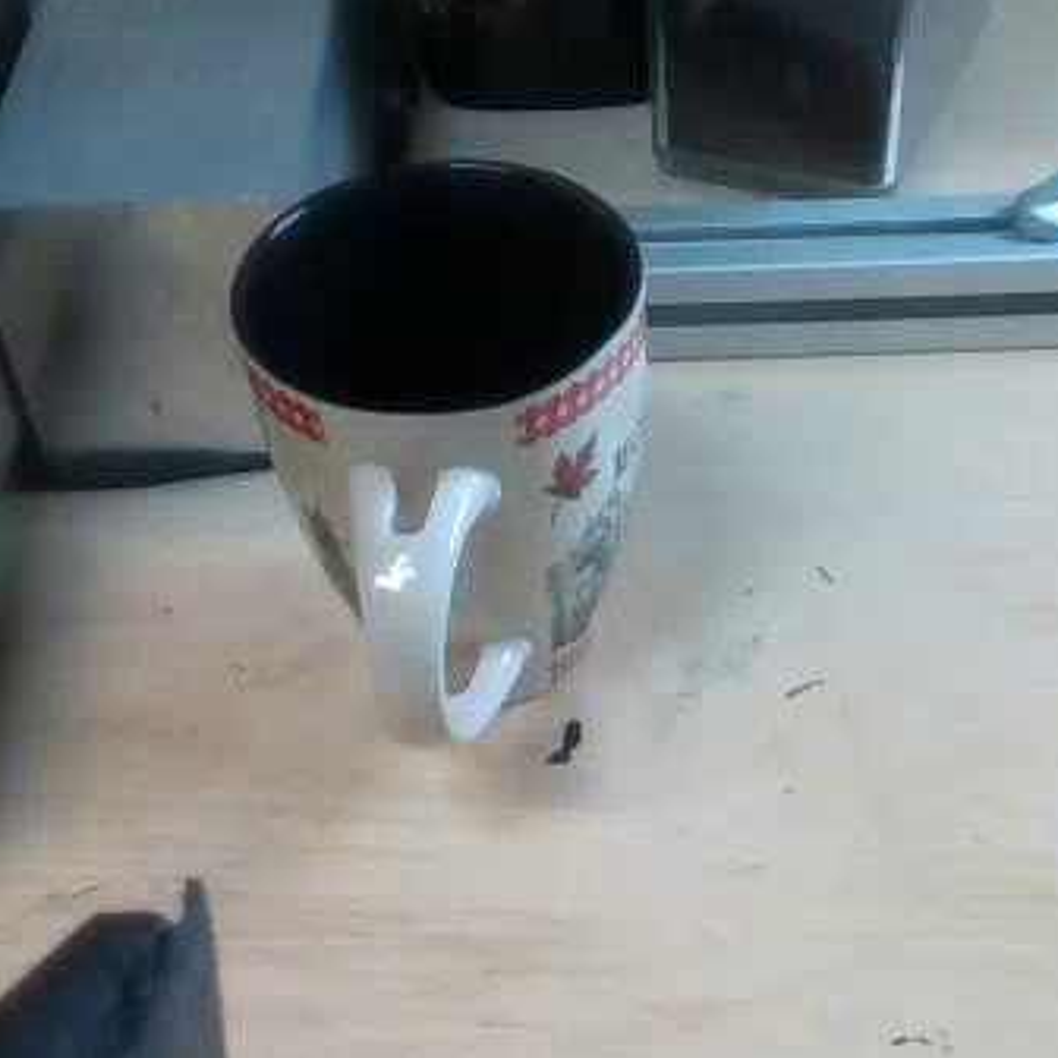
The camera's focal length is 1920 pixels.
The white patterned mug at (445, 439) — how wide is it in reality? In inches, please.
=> ~3.0 inches
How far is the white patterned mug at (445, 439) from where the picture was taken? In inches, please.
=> ~14.0 inches
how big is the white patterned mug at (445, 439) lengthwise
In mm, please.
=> ~115 millimetres
